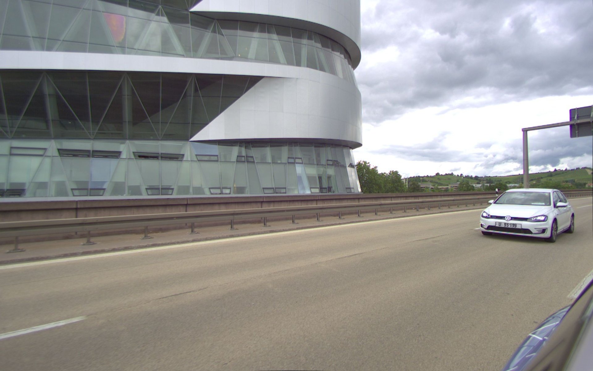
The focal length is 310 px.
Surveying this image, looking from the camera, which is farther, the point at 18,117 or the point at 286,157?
the point at 286,157

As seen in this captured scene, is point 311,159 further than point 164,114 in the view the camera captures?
Yes

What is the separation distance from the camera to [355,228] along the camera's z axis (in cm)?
1037

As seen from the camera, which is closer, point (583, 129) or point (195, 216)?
point (195, 216)

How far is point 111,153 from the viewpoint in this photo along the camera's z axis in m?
36.2

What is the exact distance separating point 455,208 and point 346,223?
1016 centimetres

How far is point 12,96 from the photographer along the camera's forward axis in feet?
85.9

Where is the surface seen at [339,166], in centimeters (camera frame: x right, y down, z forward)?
(634, -199, 4169)

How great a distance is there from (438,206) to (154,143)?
27378 mm

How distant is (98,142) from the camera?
29795 millimetres

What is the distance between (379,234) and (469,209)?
39.8 ft

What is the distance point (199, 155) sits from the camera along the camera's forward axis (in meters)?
33.7

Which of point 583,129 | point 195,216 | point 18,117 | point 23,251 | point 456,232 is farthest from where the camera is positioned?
point 583,129

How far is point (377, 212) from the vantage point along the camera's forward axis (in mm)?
15180

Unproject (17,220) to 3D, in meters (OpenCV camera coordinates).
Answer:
(-6.73, 0.90, 7.48)

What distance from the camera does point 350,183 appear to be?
42.8m

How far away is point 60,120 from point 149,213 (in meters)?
27.1

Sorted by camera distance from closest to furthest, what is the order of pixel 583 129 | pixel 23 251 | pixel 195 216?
pixel 23 251, pixel 195 216, pixel 583 129

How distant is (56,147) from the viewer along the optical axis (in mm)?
28277

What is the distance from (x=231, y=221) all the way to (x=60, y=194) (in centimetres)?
2460

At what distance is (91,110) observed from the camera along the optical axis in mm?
28794

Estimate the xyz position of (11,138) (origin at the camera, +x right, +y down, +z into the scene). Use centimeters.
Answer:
(-2472, -363, 2698)

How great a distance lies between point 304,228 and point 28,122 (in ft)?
97.4
